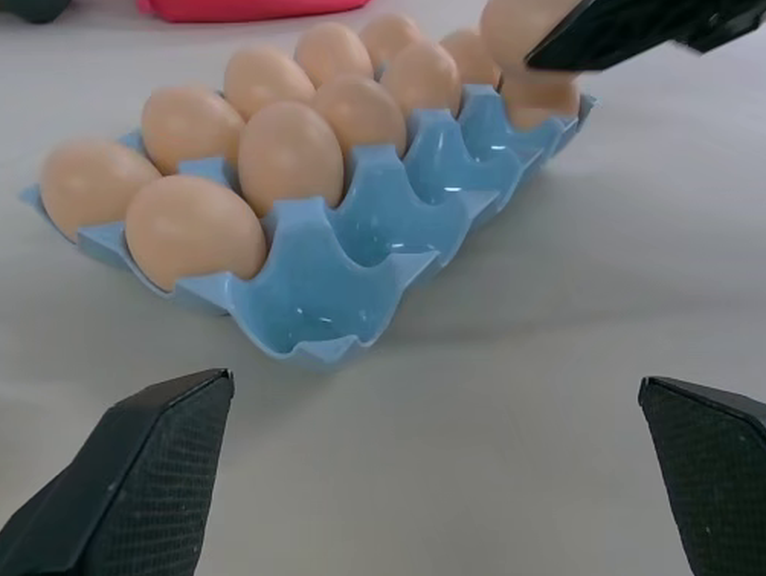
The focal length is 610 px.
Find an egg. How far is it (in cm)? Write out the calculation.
Pixel: (92, 177)
Opposite edges: (52, 220), (126, 146)
Span in pixels = √((126 - 52)² + (220 - 146)²) = 105 px
Physical span ≈ 3.6 cm
Distance = focal length × physical span / span in pixels = 610 × 3.6 / 105 = 20.9 cm
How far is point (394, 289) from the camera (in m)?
0.189
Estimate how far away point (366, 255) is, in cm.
21.9
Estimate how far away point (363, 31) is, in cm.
30.5
